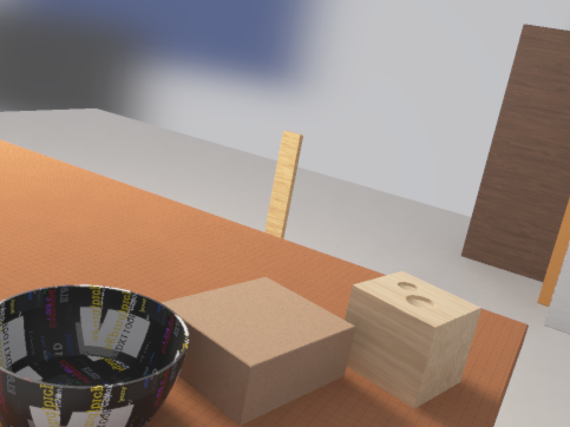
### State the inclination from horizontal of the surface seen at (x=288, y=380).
About 90 deg

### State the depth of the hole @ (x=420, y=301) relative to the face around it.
About 4 mm

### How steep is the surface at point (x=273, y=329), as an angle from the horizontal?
About 0 deg

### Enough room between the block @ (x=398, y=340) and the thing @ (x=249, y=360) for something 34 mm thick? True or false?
False

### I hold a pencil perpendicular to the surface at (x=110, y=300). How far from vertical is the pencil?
About 83 deg

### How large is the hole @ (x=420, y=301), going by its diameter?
About 27 mm

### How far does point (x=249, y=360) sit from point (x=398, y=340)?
About 145 mm

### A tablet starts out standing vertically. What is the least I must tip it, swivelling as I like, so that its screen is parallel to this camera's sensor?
About 16 deg

